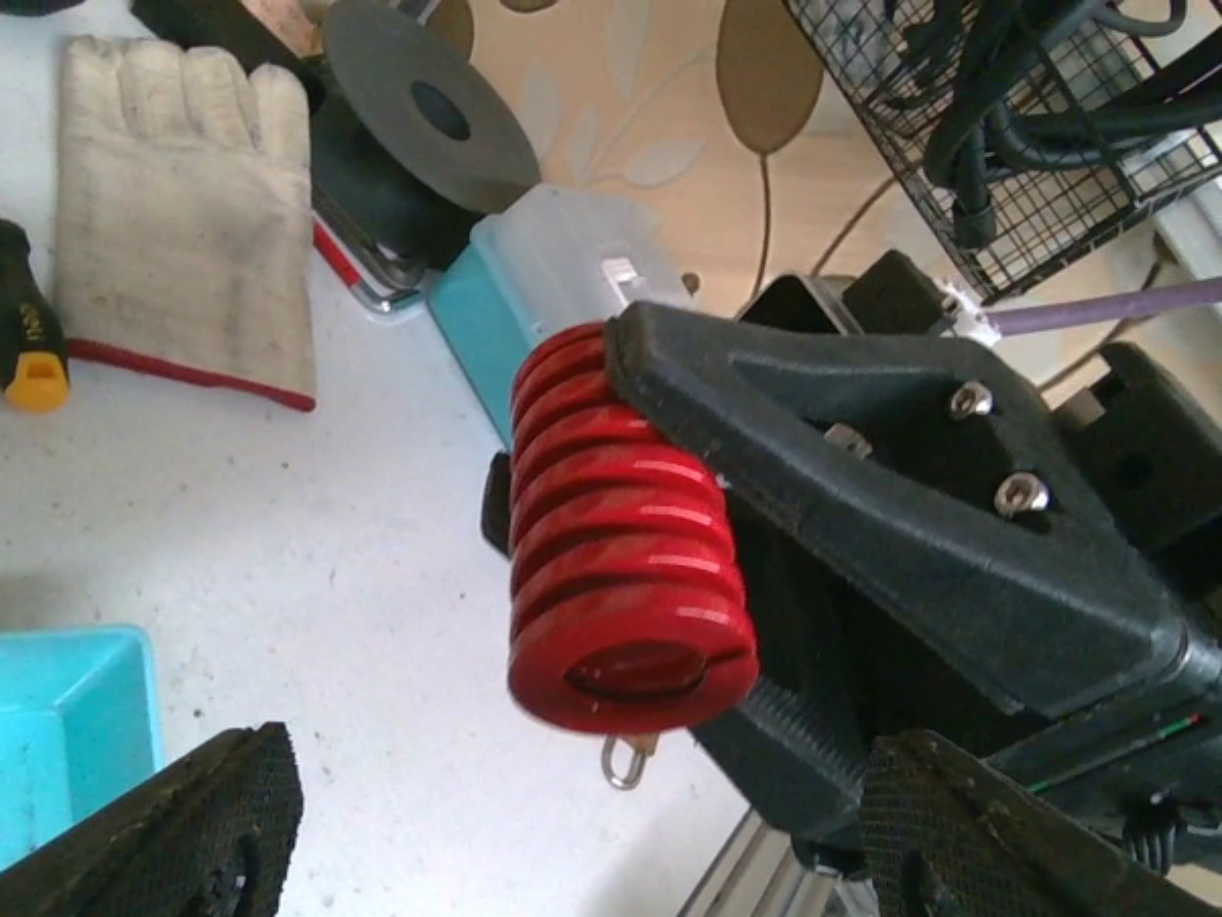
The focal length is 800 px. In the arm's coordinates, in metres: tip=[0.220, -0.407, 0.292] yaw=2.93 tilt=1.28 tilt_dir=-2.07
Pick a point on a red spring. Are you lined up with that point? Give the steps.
Red spring: pixel (633, 635)
Where the gripper would land if lowered vertically: below the picture
Error right in the picture ≈ -0.009 m
Error up in the picture ≈ 0.009 m
Picture right, in the arm's axes = (cos(yaw), sin(yaw)) = (cos(2.93), sin(2.93)) = (-0.978, 0.210)
Picture up, in the arm's axes = (-sin(yaw), cos(yaw)) = (-0.210, -0.978)
Move = error right * picture right + error up * picture up = -0.009 * (-0.978, 0.210) + 0.009 * (-0.210, -0.978) = (0.007, -0.011) m
Goal = tip + move = (0.220, -0.407) + (0.007, -0.011) = (0.227, -0.418) m
Distance to move = sqrt(0.007^2 + (-0.011)^2) = 0.013 m
Lined up (within 0.02 m)? 0.013 < 0.02, so yes
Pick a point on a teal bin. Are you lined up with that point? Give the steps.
Teal bin: pixel (39, 730)
Where the gripper would land if lowered vertically: below the picture
Error right in the picture ≈ -0.026 m
Error up in the picture ≈ 0.092 m
Picture right, in the arm's axes = (cos(yaw), sin(yaw)) = (cos(2.93), sin(2.93)) = (-0.978, 0.210)
Picture up, in the arm's axes = (-sin(yaw), cos(yaw)) = (-0.210, -0.978)
Move = error right * picture right + error up * picture up = -0.026 * (-0.978, 0.210) + 0.092 * (-0.210, -0.978) = (0.006, -0.095) m
Goal = tip + move = (0.220, -0.407) + (0.006, -0.095) = (0.226, -0.502) m
Distance to move = sqrt(0.006^2 + (-0.095)^2) = 0.095 m
Lined up (within 0.02 m)? 0.095 >= 0.02, so no
